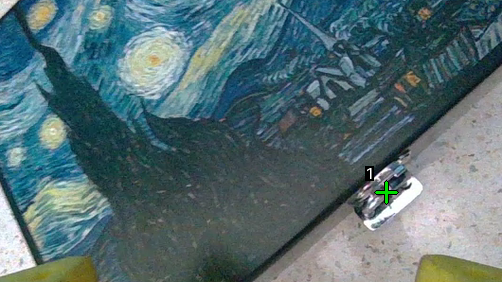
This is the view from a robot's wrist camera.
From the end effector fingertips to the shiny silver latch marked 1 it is 6.9 centimetres.
